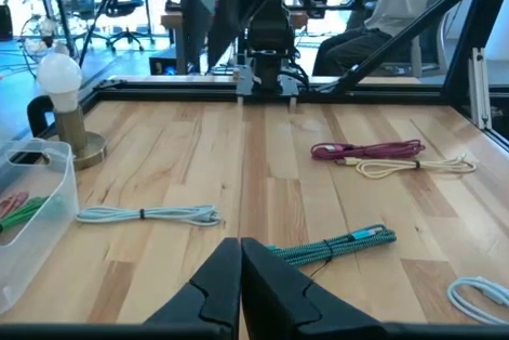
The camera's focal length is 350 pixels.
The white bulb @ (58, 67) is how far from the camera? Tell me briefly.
It's roughly 46.5 centimeters from the lens.
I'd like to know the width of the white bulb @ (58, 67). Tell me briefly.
I'd put it at 5.4 centimeters.
